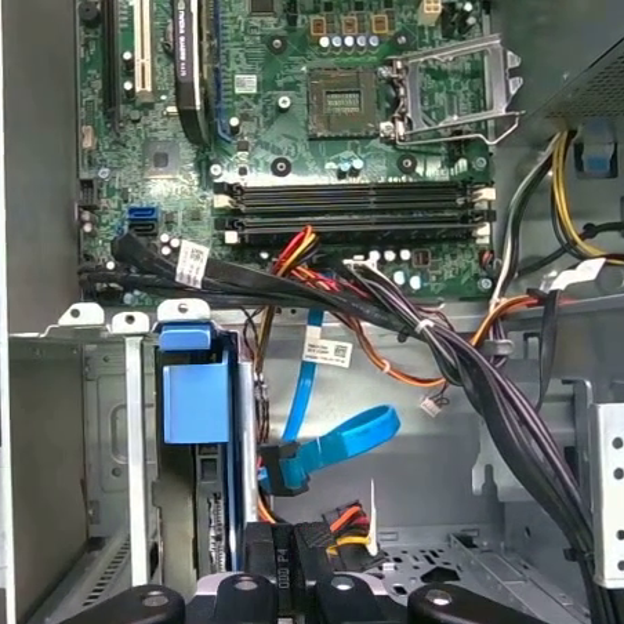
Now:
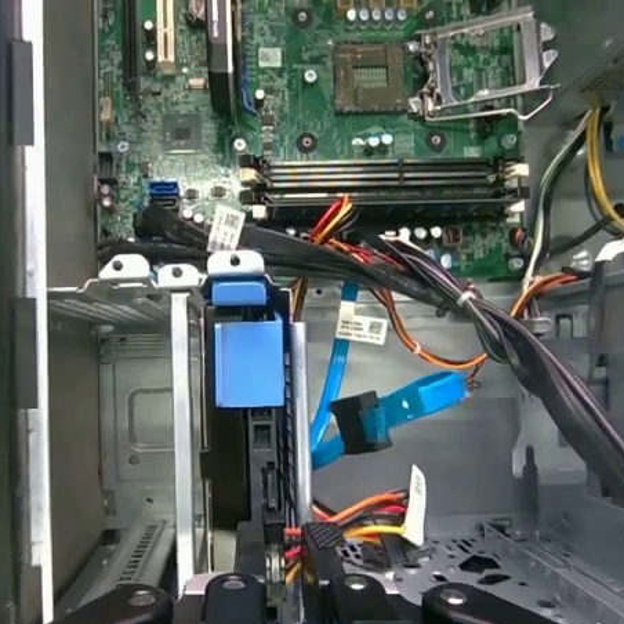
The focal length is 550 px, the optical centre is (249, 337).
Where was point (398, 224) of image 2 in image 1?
[369, 246]
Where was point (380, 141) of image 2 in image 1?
[351, 166]
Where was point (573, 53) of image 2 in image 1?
[538, 79]
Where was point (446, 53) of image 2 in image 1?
[417, 78]
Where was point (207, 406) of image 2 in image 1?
[158, 441]
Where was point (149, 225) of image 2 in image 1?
[124, 255]
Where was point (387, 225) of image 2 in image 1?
[358, 248]
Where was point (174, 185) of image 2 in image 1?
[152, 211]
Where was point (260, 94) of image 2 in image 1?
[234, 122]
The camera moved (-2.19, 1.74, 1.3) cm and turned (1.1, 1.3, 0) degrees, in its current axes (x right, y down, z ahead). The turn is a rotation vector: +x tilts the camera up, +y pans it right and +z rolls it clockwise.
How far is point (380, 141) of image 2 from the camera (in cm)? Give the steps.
In image 1: (351, 166)
Lens distortion: small
Without the rotation = (351, 166) rotated by (-1.1, -1.3, 0) degrees = (338, 178)
Parallax in x = 338 - 380 = -42 px
Pixels from centre = 338 - 249 = 89 px
Depth = (focal length * move right - pixels from centre * move ahead) / parallax = (550 * (-2.19) - 89 * 1.3) / (-42) = (-1204.5 - 115.7) / (-42) = -1320.2 / (-42) = 31.4 cm
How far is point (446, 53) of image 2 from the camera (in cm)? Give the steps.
In image 1: (417, 78)
Lens distortion: small
Without the rotation = (417, 78) rotated by (-1.1, -1.3, 0) degrees = (402, 92)
Parallax in x = 402 - 446 = -44 px
Pixels from centre = 402 - 249 = 153 px
Depth = (focal length * move right - pixels from centre * move ahead) / parallax = (550 * (-2.19) - 153 * 1.3) / (-44) = (-1204.5 - 198.9) / (-44) = -1403.4 / (-44) = 31.9 cm
